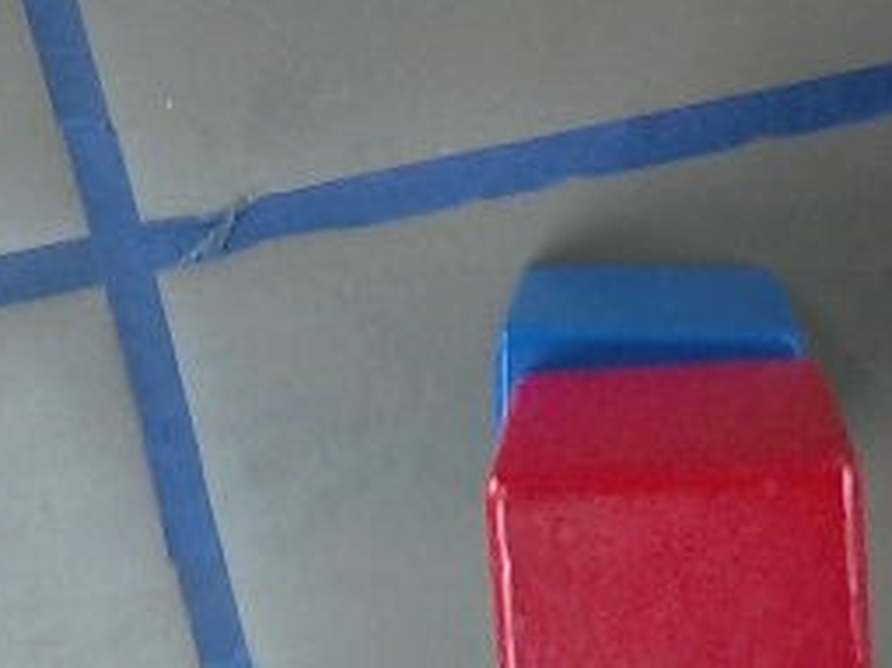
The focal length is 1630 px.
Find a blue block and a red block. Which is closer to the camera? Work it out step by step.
Blue block: at (578, 313), depth ≈ 27.3 cm
Red block: at (680, 589), depth ≈ 21.5 cm
Comparison: 21.5 < 27.3
Closer: red block
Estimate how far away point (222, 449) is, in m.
0.313
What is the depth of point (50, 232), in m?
0.307
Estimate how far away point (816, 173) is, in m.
0.304
